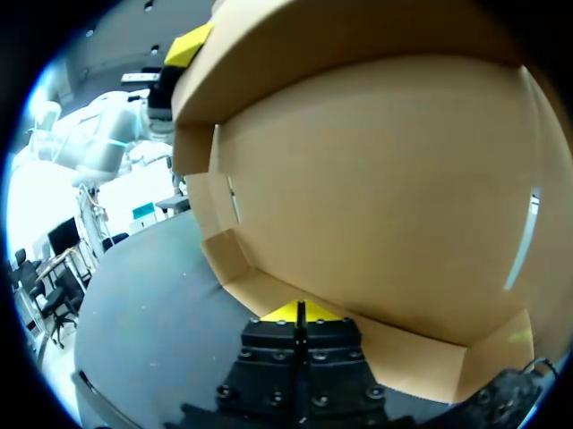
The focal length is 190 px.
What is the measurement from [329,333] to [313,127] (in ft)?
0.325

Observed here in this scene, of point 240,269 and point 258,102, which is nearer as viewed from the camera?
point 258,102

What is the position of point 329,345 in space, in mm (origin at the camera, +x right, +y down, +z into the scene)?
(14, 52, 73)

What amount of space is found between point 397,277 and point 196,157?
17.3 cm

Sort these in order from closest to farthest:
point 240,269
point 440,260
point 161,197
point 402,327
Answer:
point 440,260, point 402,327, point 240,269, point 161,197

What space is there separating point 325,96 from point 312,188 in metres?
0.049

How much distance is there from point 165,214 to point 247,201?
2.183 meters

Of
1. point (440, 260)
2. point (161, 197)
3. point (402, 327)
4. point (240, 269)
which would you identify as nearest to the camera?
point (440, 260)

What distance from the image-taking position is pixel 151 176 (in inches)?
77.09

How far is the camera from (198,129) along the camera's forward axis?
0.397 feet

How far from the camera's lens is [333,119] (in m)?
0.076

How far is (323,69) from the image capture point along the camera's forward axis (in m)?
0.066

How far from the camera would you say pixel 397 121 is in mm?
58

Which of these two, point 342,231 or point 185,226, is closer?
point 342,231

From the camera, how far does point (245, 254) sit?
181 millimetres

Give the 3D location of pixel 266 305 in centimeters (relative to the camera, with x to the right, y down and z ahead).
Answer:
(-2.5, 5.6, 12.9)

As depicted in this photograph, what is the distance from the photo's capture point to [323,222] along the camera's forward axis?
0.336ft

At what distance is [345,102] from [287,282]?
0.134 meters

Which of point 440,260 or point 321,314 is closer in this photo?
point 440,260

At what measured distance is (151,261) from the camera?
223 mm

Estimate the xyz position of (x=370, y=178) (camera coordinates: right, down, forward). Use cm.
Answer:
(3.1, -2.2, 7.6)

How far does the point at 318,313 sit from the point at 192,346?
0.088m

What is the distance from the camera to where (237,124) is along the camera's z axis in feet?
0.388
